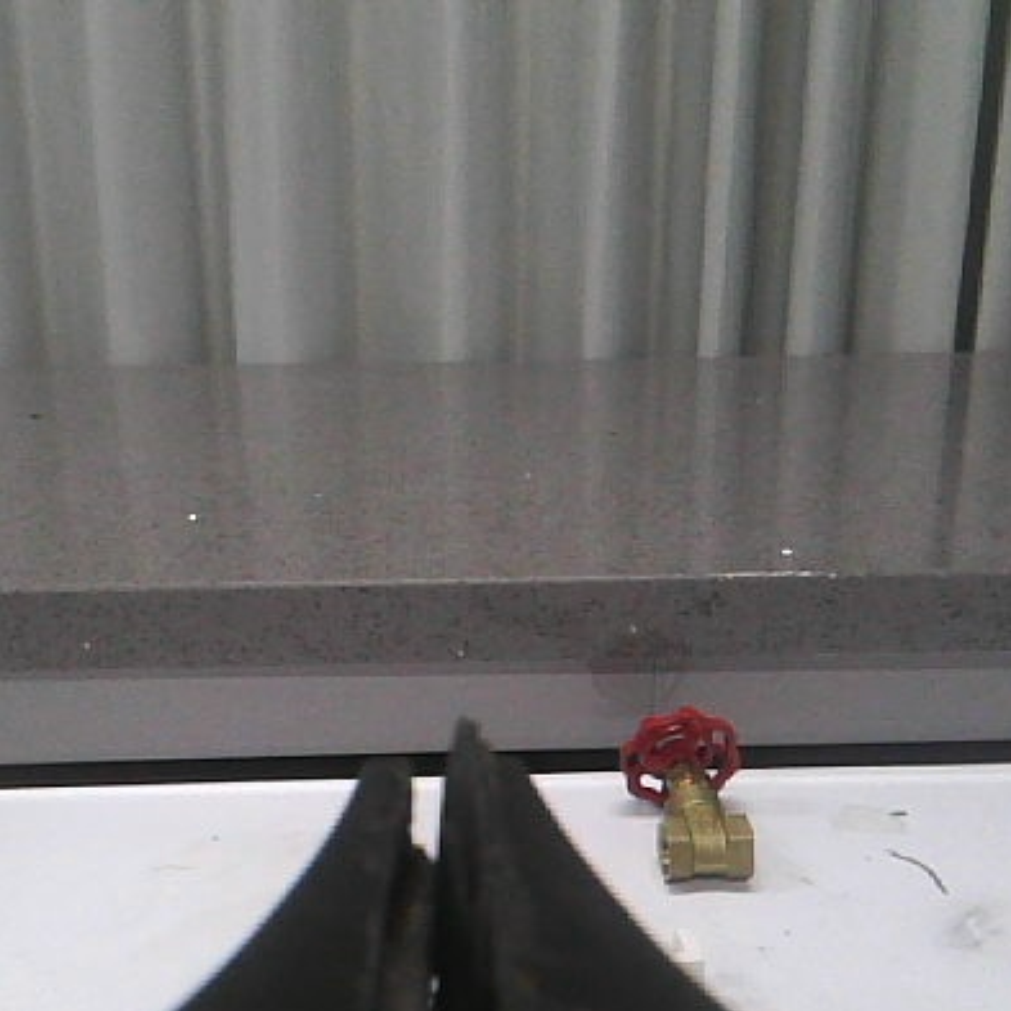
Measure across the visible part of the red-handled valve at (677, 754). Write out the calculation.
Real span ~ 4.9 cm
Edges: (624, 769), (735, 738)
Span in the image = sqrt((735 - 624)**2 + (769 - 738)**2) = 115 px
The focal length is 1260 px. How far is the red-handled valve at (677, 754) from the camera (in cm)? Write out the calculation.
Distance = focal length * real span / span in the image = 1260 * 4.9 / 115 = 53.7 cm
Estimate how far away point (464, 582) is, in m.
0.558
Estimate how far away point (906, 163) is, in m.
1.126
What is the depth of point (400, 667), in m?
0.573
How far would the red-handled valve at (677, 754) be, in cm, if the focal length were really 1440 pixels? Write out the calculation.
Distance = focal length * real span / span in the image = 1440 * 4.9 / 115 = 61.4 cm
